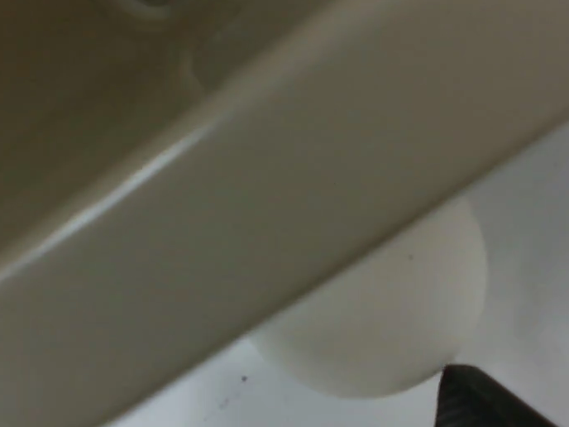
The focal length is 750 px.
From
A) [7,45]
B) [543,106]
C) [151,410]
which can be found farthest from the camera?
[151,410]

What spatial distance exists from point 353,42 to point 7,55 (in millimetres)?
97

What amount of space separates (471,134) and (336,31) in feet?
0.034

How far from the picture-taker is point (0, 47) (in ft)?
0.415

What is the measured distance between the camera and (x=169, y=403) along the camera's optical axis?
0.490 feet

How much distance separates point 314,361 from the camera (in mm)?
113

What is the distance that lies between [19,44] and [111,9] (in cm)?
1.7

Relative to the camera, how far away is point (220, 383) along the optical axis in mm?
148

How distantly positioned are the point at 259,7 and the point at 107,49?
2.8 centimetres

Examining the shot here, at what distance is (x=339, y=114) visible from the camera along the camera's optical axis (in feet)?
0.155

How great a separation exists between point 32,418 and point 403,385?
0.242 feet

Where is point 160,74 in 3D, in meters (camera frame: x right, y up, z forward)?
(-0.022, 0.025, 0.132)

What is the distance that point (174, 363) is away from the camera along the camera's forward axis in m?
0.051

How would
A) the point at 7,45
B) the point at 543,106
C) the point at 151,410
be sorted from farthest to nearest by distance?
the point at 151,410
the point at 7,45
the point at 543,106

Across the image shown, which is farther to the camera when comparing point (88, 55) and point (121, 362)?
point (88, 55)

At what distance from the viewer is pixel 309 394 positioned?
14.7cm

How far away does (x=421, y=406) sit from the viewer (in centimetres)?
14.6

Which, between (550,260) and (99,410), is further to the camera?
(550,260)

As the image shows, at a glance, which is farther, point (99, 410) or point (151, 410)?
point (151, 410)

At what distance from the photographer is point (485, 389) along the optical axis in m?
0.106

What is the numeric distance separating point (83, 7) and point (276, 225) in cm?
9.6

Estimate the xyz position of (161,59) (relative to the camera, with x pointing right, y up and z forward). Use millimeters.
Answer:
(-22, 27, 133)

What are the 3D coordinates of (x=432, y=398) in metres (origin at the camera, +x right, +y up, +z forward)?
(0.028, -0.035, 0.145)
